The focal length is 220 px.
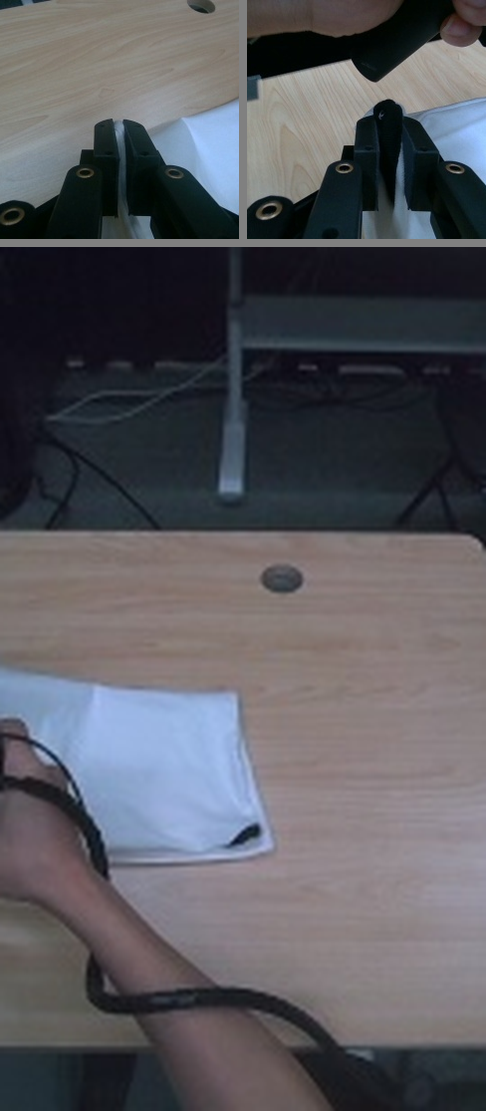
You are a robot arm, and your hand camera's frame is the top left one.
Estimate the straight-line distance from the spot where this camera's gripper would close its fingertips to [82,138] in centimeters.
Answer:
11.6

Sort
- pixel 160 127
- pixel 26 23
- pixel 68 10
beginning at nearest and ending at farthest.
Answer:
pixel 160 127, pixel 26 23, pixel 68 10

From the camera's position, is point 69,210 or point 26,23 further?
point 26,23

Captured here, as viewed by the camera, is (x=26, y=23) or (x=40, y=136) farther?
(x=26, y=23)

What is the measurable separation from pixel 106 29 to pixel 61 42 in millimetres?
72

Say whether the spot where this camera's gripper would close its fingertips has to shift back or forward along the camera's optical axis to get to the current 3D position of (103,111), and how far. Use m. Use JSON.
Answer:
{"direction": "forward", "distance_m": 0.131}

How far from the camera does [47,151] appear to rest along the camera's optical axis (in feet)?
0.68

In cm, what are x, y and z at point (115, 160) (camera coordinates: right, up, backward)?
(-0.2, -1.5, -7.7)

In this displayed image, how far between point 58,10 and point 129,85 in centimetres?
16.9

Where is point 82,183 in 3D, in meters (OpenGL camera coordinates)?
(-0.011, -0.020, -0.065)

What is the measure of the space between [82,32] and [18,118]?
0.16 metres

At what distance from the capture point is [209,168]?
22.7 centimetres

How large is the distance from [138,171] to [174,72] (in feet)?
0.80

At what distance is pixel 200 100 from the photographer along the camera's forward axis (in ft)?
0.91

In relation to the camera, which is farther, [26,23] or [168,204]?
[26,23]

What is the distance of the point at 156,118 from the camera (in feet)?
0.83

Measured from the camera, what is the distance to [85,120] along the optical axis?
234 millimetres

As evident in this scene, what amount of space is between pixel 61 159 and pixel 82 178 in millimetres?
148

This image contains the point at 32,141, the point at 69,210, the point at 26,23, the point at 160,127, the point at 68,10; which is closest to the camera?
the point at 69,210

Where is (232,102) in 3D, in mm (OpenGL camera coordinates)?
(138, 21, -282)

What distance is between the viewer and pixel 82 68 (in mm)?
270

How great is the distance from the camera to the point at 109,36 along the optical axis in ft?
1.01

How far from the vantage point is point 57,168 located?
0.663ft

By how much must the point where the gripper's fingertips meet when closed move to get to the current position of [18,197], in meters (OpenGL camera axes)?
(-0.087, -0.063, -0.069)

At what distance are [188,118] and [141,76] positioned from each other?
0.08 m

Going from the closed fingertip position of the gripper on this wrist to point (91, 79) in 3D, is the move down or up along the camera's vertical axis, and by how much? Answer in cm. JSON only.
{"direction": "up", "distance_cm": 5.6}

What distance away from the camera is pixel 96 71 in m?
0.27
